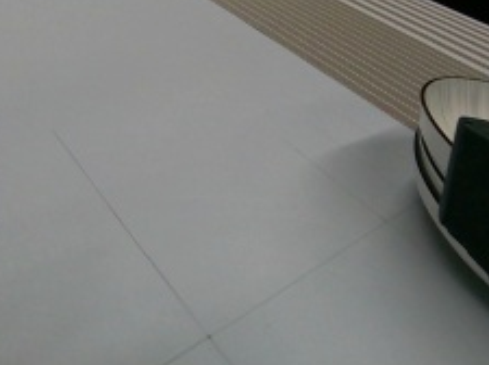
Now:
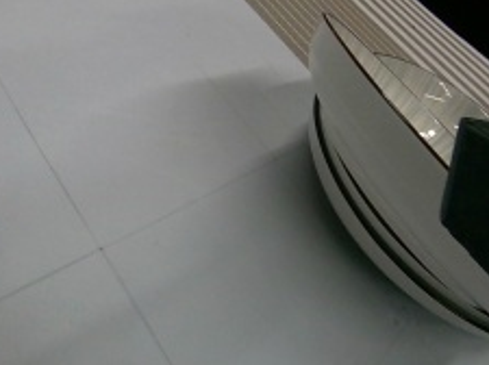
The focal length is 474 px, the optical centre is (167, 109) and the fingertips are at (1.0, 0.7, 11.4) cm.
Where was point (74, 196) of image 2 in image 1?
[175, 284]
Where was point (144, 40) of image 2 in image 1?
[226, 125]
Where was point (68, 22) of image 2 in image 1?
[149, 121]
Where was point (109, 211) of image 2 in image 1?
[213, 296]
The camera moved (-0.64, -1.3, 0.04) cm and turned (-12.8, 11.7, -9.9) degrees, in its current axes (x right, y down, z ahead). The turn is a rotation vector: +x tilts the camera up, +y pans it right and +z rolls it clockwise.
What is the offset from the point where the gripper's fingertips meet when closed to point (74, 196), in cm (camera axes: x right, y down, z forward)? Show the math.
Same point in image 1: (175, 284)
Lens distortion: small
Corrected for the turn = (175, 284) rotated by (12.8, -11.7, 9.9) degrees = (59, 164)
Disparity in y = 164 - 196 = -32 px
Pixels from centre = 164 - 109 = 55 px
Depth = (focal length * move down - pixels from centre * move ahead) / disparity = (474 * (-1.3) - 55 * 0.04) / (-32) = (-616.2 - 2.2) / (-32) = -618.4 / (-32) = 19.3 cm
Right of the camera = (x - centre x) * depth / focal length = (74 - 167) * 19.3 / 474 = -3.8 cm
Down from the camera = (y - centre y) * depth / focal length = (196 - 109) * 19.3 / 474 = 3.5 cm
Offset = (right, down, depth) - fingertips = (-3.8, 3.5, 19.3) - (1.0, 0.7, 11.4) = (-4.8, 2.8, 7.9) cm
Between the fingers? no
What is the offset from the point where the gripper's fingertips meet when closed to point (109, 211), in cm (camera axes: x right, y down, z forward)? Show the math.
Same point in image 1: (213, 296)
Lens distortion: small
Corrected for the turn = (213, 296) rotated by (12.8, -11.7, 9.9) degrees = (94, 179)
Disparity in y = 179 - 211 = -32 px
Pixels from centre = 179 - 109 = 70 px
Depth = (focal length * move down - pixels from centre * move ahead) / disparity = (474 * (-1.3) - 70 * 0.04) / (-32) = (-616.2 - 2.8) / (-32) = -619 / (-32) = 19.3 cm
Right of the camera = (x - centre x) * depth / focal length = (109 - 167) * 19.3 / 474 = -2.4 cm
Down from the camera = (y - centre y) * depth / focal length = (211 - 109) * 19.3 / 474 = 4.2 cm
Offset = (right, down, depth) - fingertips = (-2.4, 4.2, 19.3) - (1.0, 0.7, 11.4) = (-3.4, 3.5, 7.9) cm
Between the fingers? no
